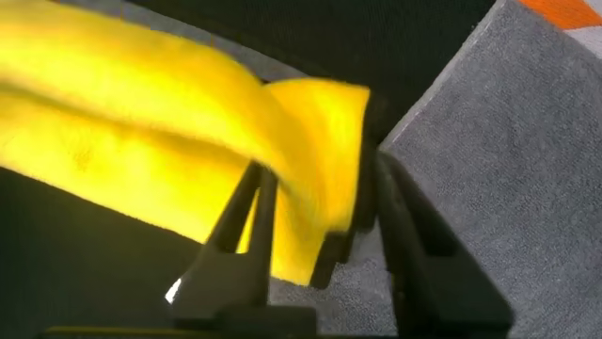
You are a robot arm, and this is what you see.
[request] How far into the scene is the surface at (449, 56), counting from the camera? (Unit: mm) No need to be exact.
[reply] 182 mm.
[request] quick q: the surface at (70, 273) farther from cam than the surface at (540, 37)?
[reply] Yes.
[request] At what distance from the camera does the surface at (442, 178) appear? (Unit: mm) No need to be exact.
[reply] 181 mm.
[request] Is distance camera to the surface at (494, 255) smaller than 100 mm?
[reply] No.
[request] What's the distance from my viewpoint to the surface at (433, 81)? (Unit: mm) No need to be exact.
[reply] 182 mm.
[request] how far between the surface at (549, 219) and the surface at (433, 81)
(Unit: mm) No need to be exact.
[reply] 104 mm.
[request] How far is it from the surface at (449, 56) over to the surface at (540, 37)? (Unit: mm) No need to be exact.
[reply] 48 mm.
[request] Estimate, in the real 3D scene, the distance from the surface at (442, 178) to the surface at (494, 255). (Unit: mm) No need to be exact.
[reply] 54 mm.
